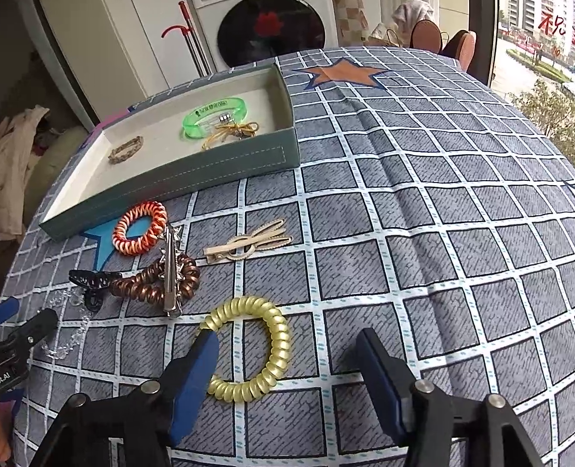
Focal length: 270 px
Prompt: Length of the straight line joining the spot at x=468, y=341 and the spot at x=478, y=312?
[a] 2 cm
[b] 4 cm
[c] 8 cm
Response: a

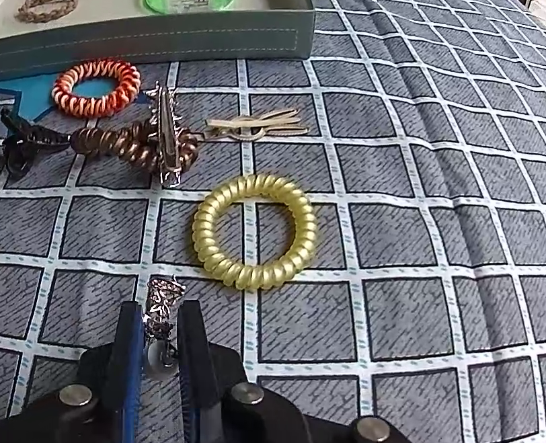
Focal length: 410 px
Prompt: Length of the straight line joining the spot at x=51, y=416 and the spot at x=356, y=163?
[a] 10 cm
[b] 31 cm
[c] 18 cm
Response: c

